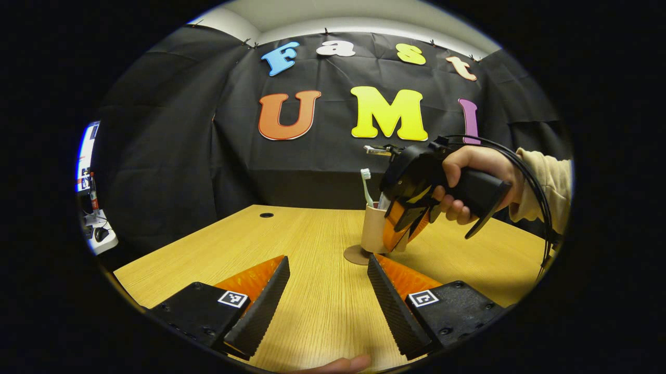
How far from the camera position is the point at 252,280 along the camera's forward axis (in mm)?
95

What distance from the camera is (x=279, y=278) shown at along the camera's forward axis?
0.110 metres

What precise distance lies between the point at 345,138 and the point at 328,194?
272 millimetres

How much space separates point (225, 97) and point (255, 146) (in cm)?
34.9

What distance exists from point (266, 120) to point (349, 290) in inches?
29.37

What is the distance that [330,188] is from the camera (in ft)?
2.215

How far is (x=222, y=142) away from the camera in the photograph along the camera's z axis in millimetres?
599

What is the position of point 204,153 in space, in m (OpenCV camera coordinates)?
(-0.535, -0.178, 0.542)

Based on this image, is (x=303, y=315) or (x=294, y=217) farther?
(x=294, y=217)

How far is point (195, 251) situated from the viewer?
0.798 ft

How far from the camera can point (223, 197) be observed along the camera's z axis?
2.095 feet

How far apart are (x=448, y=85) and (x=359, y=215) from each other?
0.948 metres

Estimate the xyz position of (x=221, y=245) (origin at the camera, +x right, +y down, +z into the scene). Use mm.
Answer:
(-243, 142, 295)

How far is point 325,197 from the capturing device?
2.251 feet

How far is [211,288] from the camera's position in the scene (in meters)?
0.064

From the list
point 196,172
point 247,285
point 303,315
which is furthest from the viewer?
point 196,172

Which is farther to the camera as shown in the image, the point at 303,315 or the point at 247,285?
the point at 303,315

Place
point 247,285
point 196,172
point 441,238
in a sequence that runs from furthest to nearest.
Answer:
point 196,172
point 441,238
point 247,285

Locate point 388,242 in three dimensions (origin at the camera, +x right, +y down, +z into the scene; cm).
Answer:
(9.3, 9.5, 24.4)

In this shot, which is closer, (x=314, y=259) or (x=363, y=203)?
(x=314, y=259)

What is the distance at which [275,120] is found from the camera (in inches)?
25.24

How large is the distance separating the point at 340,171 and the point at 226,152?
51.2 cm

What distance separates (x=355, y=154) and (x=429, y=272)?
0.543 m
